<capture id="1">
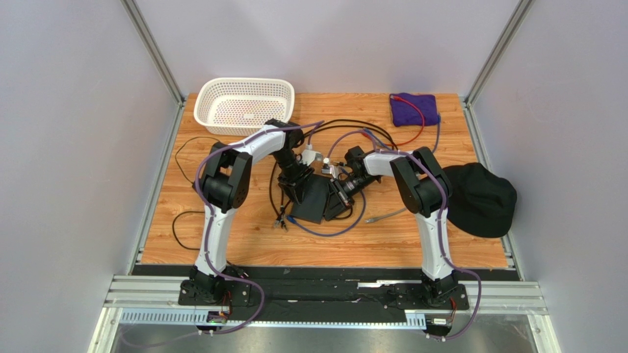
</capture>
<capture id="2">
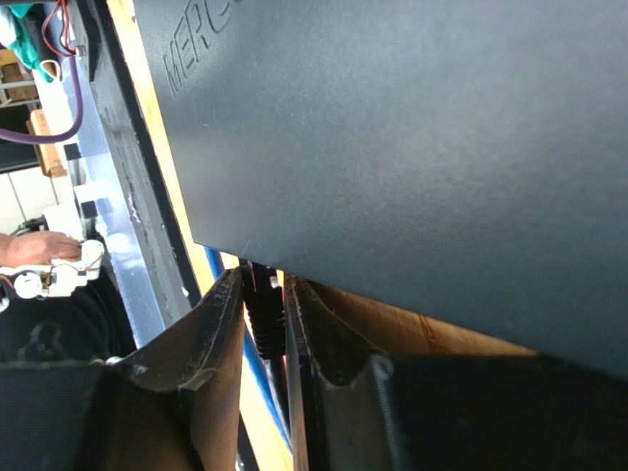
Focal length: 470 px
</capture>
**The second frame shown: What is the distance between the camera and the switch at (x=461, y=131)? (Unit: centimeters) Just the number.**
4.6

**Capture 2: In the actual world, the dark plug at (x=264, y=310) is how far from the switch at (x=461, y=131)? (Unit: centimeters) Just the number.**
9.9

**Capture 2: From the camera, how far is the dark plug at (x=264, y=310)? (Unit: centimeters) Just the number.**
13.5

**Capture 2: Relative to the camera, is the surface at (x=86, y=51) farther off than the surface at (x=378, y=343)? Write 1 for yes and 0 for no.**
1

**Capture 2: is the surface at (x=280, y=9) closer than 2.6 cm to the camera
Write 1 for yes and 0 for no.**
0

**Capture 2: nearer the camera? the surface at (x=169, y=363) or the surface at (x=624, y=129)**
surface at (x=624, y=129)

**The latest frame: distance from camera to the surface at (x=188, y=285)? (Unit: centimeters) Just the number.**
30.8

